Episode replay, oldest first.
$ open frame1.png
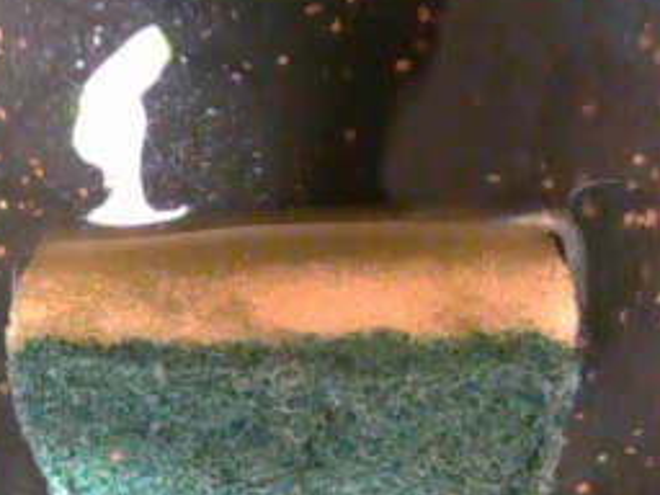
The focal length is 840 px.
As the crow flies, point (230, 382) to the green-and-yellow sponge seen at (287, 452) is 1 centimetre.
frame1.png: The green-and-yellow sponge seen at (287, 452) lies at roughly 8 centimetres from the camera.
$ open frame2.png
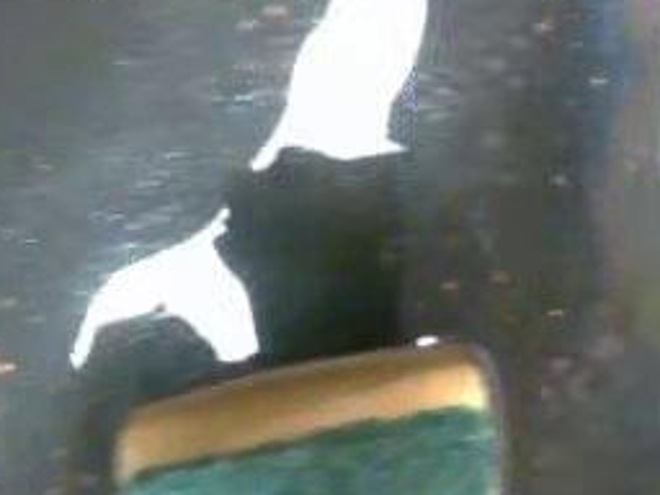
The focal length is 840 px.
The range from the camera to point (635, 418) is 14 centimetres.
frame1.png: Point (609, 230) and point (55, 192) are 6 centimetres apart.
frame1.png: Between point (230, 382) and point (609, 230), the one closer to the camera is point (230, 382).
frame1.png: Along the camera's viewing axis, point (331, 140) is 9 centimetres out.
